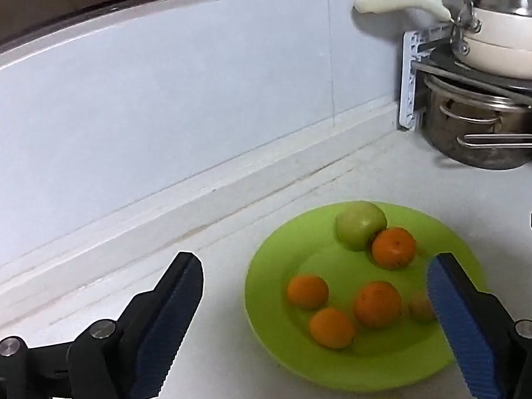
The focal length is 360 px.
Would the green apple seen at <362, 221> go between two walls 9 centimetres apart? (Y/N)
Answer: Y
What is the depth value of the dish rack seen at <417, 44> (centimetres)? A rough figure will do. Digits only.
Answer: 50
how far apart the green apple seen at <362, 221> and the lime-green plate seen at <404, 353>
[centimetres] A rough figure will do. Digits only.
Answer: 14
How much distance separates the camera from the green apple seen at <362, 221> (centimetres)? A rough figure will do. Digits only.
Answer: 35
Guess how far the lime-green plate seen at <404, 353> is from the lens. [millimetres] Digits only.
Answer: 255
